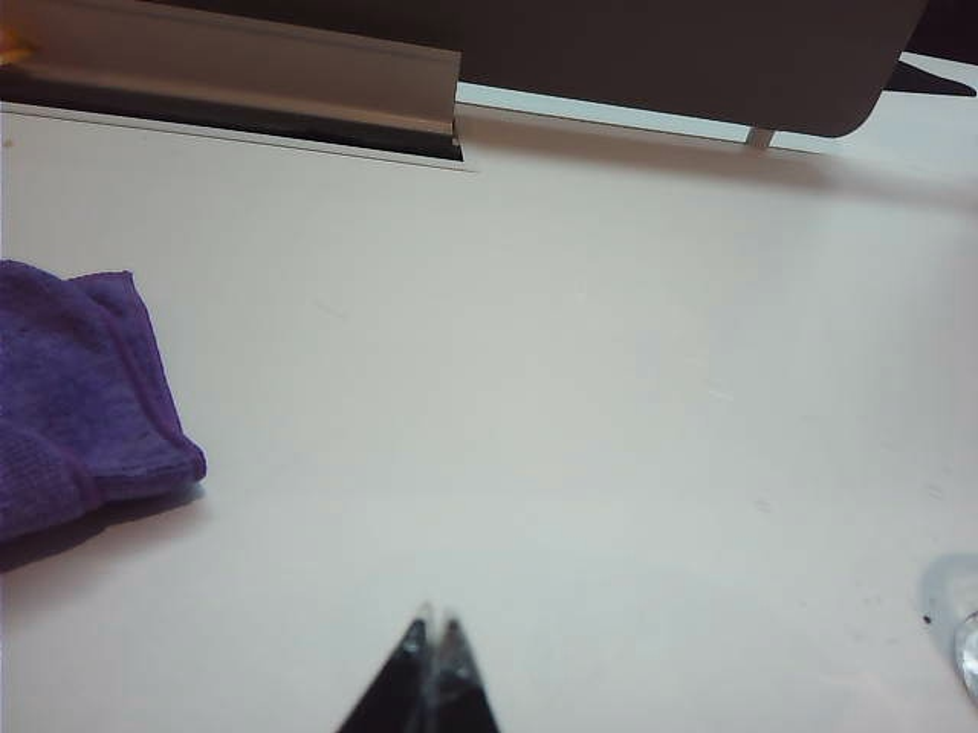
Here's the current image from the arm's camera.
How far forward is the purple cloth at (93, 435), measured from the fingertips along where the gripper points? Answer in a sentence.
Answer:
The forward distance from the fingertips along the gripper's axis to the purple cloth at (93, 435) is 14.3 cm.
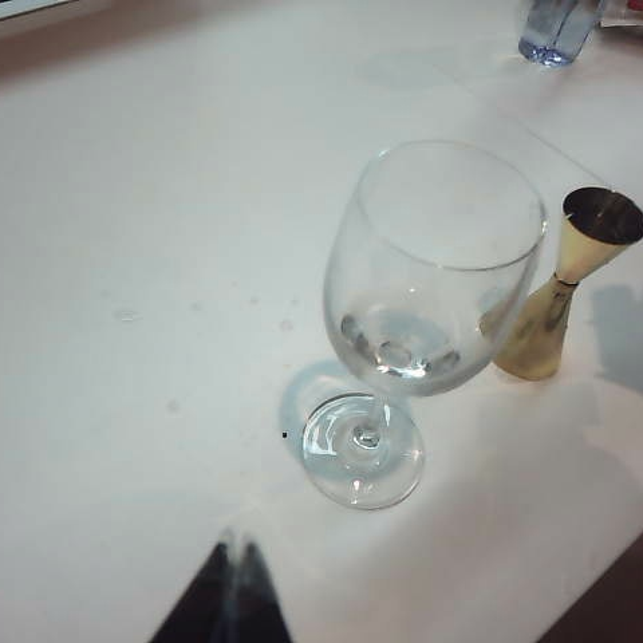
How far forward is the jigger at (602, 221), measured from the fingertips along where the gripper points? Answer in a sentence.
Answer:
The forward distance from the fingertips along the gripper's axis to the jigger at (602, 221) is 25.4 cm.
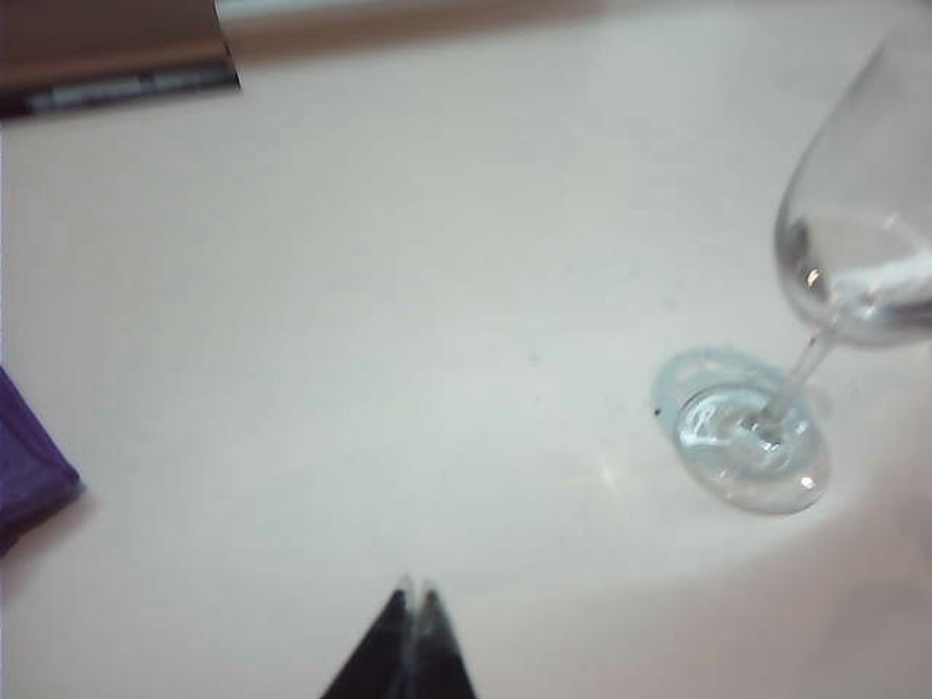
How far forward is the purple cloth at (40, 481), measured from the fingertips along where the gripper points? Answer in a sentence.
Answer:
The forward distance from the fingertips along the gripper's axis to the purple cloth at (40, 481) is 15.1 cm.
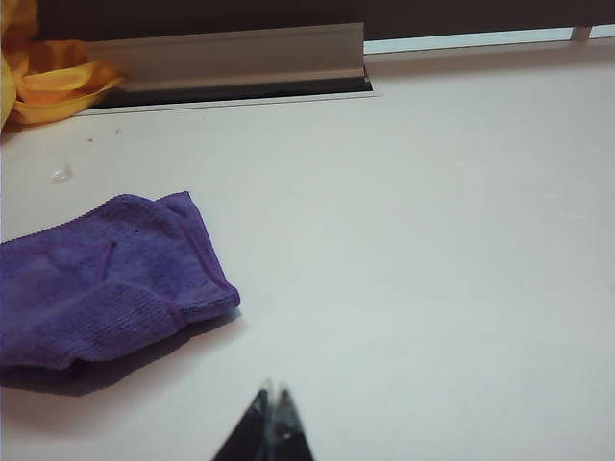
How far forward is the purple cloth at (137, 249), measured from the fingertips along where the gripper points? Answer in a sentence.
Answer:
The forward distance from the fingertips along the gripper's axis to the purple cloth at (137, 249) is 19.4 cm.
